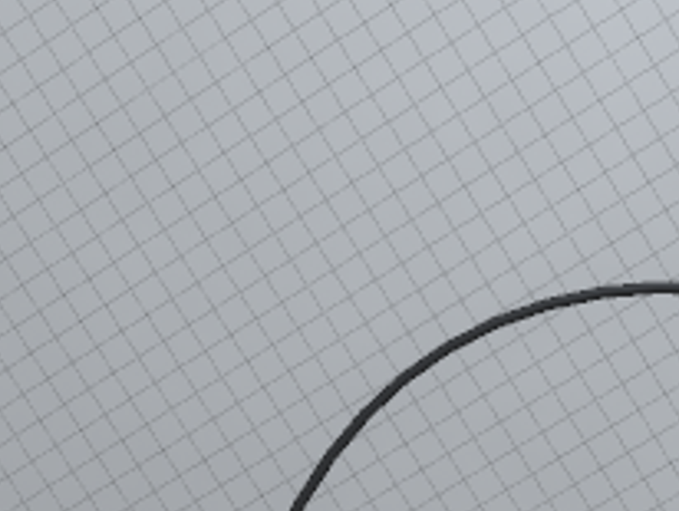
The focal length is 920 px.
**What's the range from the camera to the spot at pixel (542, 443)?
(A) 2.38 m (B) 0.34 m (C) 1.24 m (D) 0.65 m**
(B) 0.34 m

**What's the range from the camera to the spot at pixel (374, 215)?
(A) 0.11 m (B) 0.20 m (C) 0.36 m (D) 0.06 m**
(C) 0.36 m

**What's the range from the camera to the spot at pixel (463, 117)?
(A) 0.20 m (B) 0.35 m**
(B) 0.35 m

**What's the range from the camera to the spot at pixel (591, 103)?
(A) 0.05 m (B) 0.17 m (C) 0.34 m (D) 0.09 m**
(C) 0.34 m

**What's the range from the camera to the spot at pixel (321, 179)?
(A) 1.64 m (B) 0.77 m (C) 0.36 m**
(C) 0.36 m

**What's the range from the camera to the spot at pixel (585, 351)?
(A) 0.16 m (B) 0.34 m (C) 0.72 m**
(B) 0.34 m

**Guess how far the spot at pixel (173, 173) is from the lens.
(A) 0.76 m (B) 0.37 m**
(B) 0.37 m

